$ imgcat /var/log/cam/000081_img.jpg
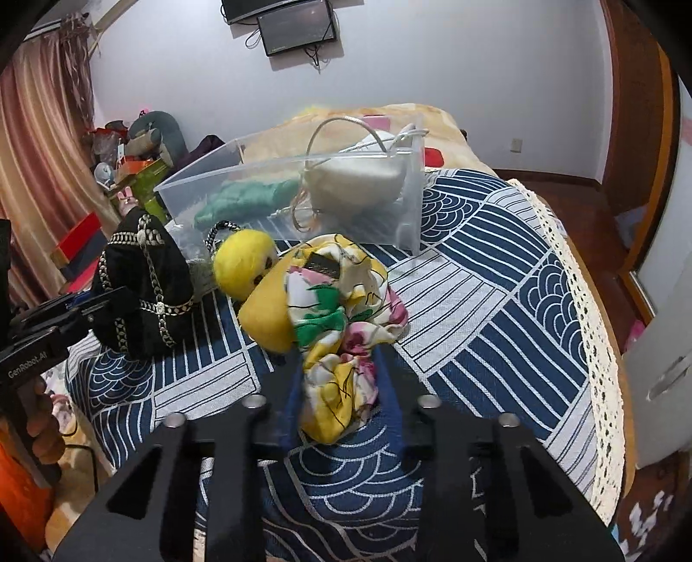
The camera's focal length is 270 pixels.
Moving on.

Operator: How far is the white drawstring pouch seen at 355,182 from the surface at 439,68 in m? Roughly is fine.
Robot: 1.53 m
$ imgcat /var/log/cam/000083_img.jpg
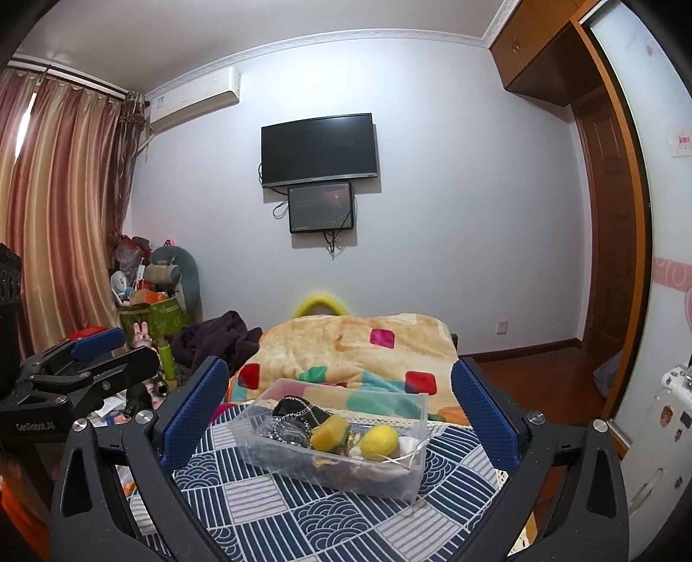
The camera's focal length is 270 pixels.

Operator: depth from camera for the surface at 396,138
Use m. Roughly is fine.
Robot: 1.48 m
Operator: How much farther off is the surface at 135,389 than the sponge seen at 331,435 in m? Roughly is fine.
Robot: 0.40 m
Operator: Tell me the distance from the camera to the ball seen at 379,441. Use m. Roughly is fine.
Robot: 0.26 m
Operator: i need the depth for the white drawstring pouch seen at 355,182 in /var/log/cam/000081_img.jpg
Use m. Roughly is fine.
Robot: 0.16 m
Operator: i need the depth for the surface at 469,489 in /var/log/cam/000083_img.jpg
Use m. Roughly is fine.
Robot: 0.23 m
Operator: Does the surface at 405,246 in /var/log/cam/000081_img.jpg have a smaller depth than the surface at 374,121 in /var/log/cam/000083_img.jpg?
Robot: yes
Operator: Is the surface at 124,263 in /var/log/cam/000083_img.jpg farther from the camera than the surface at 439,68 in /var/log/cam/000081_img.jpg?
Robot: yes
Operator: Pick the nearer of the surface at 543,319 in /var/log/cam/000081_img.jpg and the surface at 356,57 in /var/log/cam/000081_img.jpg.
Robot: the surface at 543,319 in /var/log/cam/000081_img.jpg
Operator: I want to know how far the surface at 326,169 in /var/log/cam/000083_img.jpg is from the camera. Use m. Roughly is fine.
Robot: 1.50 m
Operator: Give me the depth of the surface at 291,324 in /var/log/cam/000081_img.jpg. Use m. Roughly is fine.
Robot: 0.11 m
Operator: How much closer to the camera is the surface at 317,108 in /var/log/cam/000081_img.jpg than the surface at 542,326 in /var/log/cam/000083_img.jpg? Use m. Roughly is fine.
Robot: 0.30 m
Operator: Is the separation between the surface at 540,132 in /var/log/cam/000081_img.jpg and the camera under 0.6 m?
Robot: no
